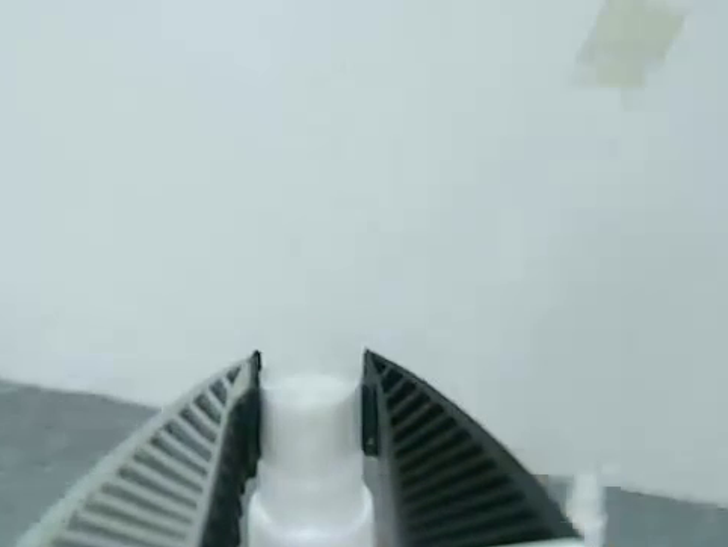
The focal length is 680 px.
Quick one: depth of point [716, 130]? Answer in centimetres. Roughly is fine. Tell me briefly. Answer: Around 50 centimetres.
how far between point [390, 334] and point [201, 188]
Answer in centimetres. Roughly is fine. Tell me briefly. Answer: Somewhere around 19 centimetres.
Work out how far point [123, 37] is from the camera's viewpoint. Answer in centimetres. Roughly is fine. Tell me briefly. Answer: It's roughly 47 centimetres from the lens.
